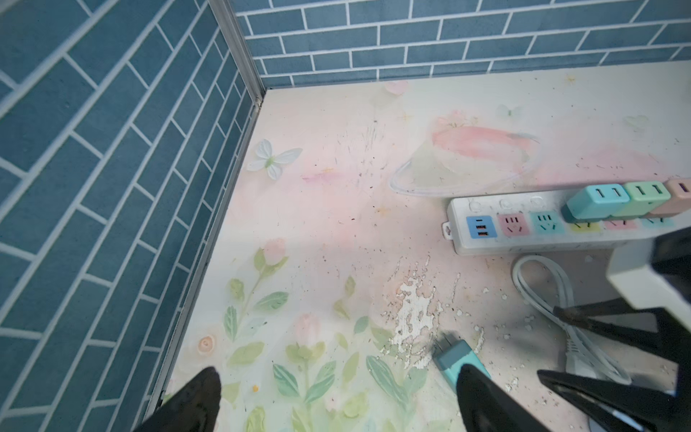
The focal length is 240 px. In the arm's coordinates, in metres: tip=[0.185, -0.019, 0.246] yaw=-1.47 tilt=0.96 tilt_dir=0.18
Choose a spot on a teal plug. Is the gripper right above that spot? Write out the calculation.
Teal plug: pixel (454, 353)
Going straight down, the gripper lands at: (358, 368)
Offset right in the picture ≈ 0.114 m
Offset up in the picture ≈ 0.015 m
Picture right, in the arm's axes = (cos(yaw), sin(yaw)) = (cos(-1.47), sin(-1.47)) = (0.101, -0.995)
Picture up, in the arm's axes = (-sin(yaw), cos(yaw)) = (0.995, 0.101)
Move = offset right × picture right + offset up × picture up = 0.114 × (0.101, -0.995) + 0.015 × (0.995, 0.101) = (0.026, -0.112) m
New position = tip + move = (0.185, -0.019) + (0.026, -0.112) = (0.211, -0.131) m
Length of the move = √(0.026² + (-0.112)²) = 0.115 m
Lined up (within 0.02 m)? 0.115 ≥ 0.02, so no
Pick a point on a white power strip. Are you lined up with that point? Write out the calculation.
White power strip: pixel (509, 222)
Going straight down, the gripper lands at: (358, 368)
Offset right in the picture ≈ 0.221 m
Offset up in the picture ≈ 0.169 m
Picture right, in the arm's axes = (cos(yaw), sin(yaw)) = (cos(-1.47), sin(-1.47)) = (0.101, -0.995)
Picture up, in the arm's axes = (-sin(yaw), cos(yaw)) = (0.995, 0.101)
Move = offset right × picture right + offset up × picture up = 0.221 × (0.101, -0.995) + 0.169 × (0.995, 0.101) = (0.190, -0.203) m
New position = tip + move = (0.185, -0.019) + (0.190, -0.203) = (0.375, -0.222) m
Length of the move = √(0.190² + (-0.203)²) = 0.278 m
Lined up (within 0.02 m)? 0.278 ≥ 0.02, so no
